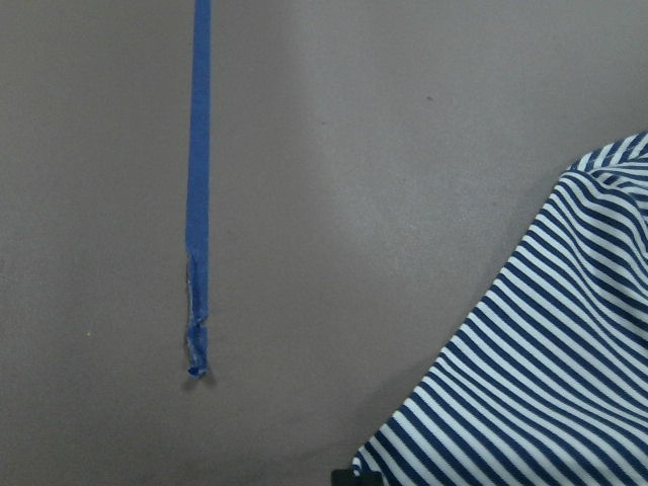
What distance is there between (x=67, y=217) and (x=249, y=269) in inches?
3.43

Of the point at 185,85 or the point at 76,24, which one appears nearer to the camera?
the point at 185,85

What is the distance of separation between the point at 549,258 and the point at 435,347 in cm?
6.5

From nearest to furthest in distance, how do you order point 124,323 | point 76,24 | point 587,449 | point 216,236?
point 587,449, point 124,323, point 216,236, point 76,24

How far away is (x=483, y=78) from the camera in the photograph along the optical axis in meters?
0.263

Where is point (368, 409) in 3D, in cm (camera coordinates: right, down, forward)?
(1.6, 6.0, 17.4)

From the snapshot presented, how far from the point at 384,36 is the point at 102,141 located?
0.167m

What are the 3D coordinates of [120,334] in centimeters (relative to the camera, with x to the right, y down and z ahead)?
(-8.0, 3.5, 18.5)

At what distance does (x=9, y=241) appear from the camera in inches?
8.05

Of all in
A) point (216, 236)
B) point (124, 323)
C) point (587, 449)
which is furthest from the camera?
point (216, 236)

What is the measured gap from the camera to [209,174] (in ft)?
0.737

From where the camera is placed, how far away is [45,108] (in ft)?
0.797

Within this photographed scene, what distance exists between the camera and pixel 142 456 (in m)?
0.164

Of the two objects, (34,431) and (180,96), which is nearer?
(34,431)

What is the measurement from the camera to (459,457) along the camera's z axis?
0.157 meters

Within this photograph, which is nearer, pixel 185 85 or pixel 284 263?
pixel 284 263

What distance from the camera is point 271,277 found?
0.199m

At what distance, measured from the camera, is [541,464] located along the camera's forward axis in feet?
0.517

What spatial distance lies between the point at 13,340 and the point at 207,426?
0.278 ft

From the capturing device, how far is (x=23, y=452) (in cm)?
16.4

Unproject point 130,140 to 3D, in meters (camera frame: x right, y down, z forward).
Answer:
(-0.096, -0.052, 0.234)

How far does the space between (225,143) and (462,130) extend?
0.397 ft

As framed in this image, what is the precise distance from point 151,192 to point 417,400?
0.148 metres
